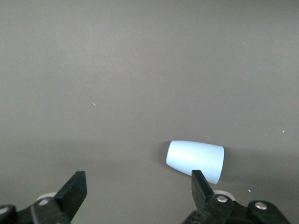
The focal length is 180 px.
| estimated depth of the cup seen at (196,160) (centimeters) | 34.9 |
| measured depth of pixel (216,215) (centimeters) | 8.8 |
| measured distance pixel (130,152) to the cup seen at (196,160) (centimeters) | 16.6 |
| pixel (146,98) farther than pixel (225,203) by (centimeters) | 32.4 |
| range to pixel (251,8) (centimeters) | 37.1 |
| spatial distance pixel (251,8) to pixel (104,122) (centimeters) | 40.7 |
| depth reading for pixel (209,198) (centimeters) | 11.2 |
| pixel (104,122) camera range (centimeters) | 44.6 |
